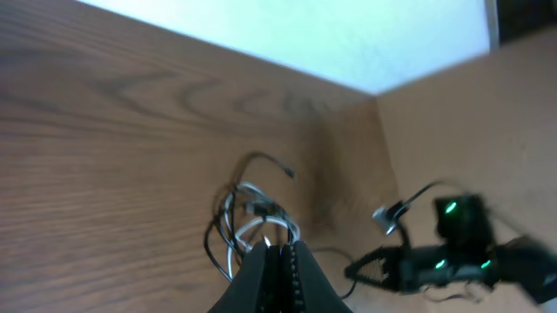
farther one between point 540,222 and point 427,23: Point 540,222.
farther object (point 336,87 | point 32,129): Point 336,87.
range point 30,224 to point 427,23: 27.5 inches.
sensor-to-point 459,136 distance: 34.2 inches.
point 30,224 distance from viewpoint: 9.6 inches.
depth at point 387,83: 36.3 inches.
